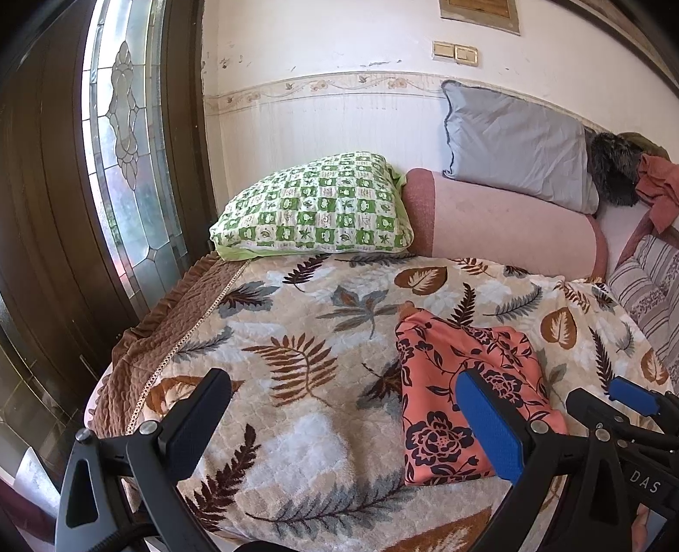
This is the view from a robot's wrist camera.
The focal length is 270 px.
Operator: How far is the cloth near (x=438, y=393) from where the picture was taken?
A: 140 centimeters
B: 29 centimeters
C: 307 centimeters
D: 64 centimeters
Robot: B: 29 centimeters
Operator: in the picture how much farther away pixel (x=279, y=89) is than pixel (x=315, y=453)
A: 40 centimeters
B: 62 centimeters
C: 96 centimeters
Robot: B: 62 centimeters
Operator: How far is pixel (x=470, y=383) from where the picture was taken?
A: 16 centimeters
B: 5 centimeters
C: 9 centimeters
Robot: C: 9 centimeters
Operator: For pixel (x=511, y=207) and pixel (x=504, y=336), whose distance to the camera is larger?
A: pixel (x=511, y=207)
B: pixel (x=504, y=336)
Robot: A: pixel (x=511, y=207)
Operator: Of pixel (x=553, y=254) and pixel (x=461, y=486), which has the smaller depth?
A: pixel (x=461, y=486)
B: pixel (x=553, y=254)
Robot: A: pixel (x=461, y=486)
